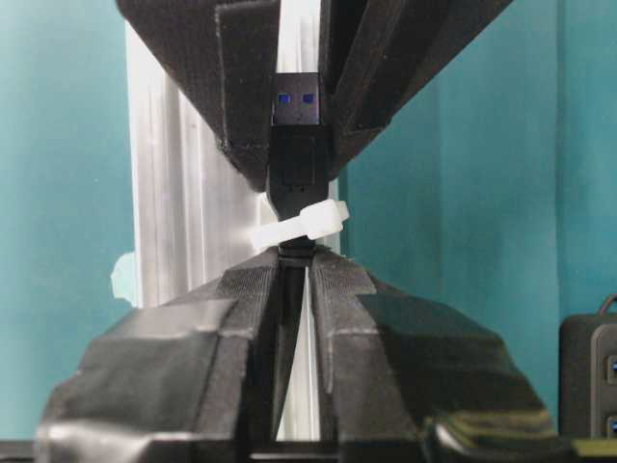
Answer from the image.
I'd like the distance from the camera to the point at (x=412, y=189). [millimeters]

219 millimetres

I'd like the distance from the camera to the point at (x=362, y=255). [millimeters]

216 millimetres

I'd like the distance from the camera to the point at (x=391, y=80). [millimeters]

102 millimetres

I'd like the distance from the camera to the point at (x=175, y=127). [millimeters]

194 millimetres

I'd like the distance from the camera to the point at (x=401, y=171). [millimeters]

218 millimetres

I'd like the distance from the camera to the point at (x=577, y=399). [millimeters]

221 millimetres

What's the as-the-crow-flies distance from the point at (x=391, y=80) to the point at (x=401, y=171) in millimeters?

118 millimetres

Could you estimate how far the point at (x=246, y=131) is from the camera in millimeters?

107 millimetres

